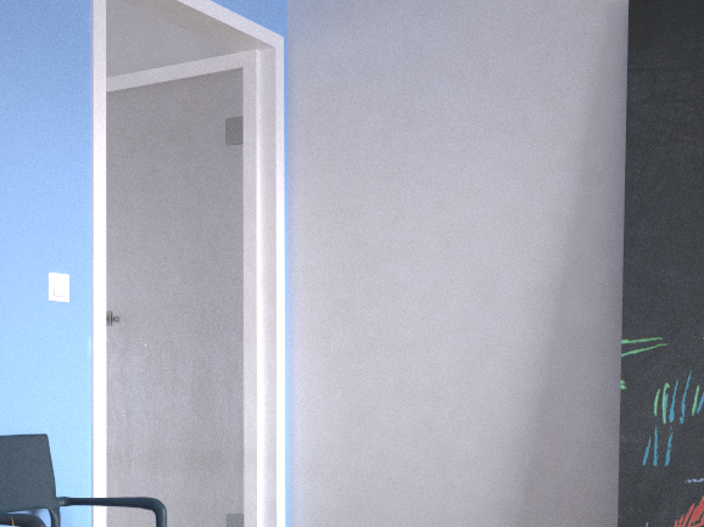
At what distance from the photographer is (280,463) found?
3.95 meters

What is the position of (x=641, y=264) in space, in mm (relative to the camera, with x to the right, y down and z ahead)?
(864, 9, 3333)

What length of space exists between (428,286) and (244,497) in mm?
1041

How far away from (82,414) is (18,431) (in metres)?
0.25

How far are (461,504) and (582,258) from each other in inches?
36.0

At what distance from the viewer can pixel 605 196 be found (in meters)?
3.53

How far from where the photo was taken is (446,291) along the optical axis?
12.4ft

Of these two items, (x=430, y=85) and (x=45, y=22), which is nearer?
(x=45, y=22)

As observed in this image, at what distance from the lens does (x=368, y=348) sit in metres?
3.90

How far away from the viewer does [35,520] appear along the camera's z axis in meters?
2.33

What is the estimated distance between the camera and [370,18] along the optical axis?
4034mm

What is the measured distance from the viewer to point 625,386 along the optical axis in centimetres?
328

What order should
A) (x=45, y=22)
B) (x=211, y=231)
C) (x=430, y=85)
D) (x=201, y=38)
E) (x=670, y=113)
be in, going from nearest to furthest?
(x=45, y=22) < (x=670, y=113) < (x=430, y=85) < (x=211, y=231) < (x=201, y=38)

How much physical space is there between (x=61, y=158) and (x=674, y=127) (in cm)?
182

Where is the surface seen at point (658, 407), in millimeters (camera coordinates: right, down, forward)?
(896, 425, 3218)

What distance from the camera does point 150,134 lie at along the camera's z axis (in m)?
4.32

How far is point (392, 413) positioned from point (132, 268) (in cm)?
124

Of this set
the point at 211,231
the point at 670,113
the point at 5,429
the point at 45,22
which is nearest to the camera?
the point at 5,429

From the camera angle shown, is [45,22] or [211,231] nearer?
[45,22]

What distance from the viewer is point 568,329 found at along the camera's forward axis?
11.6ft

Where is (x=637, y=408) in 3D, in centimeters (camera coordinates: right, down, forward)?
(84, 43, 325)

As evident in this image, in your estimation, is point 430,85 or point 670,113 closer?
point 670,113

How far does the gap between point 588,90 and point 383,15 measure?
836 millimetres
